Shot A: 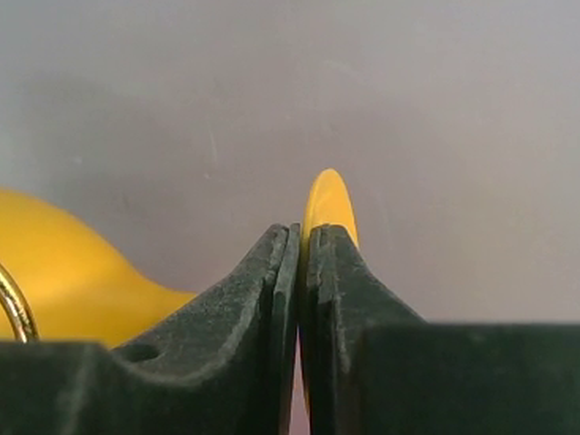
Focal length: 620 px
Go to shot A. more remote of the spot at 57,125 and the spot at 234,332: the spot at 57,125
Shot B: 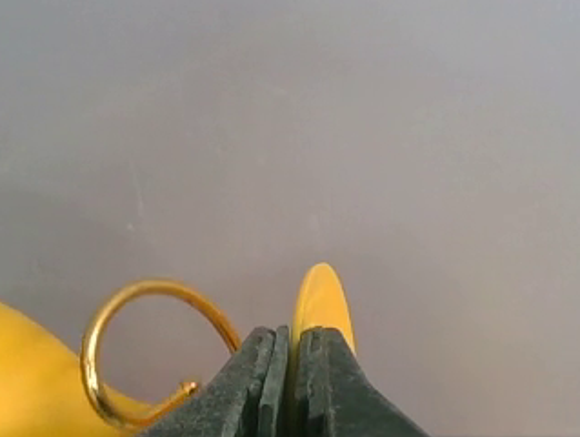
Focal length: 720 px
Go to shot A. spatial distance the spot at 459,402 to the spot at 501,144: 18.8 cm
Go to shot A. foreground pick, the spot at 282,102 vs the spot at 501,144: the spot at 501,144
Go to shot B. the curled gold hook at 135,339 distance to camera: 31.7 cm
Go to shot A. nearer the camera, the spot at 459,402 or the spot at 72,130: the spot at 459,402
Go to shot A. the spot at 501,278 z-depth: 21.4 cm
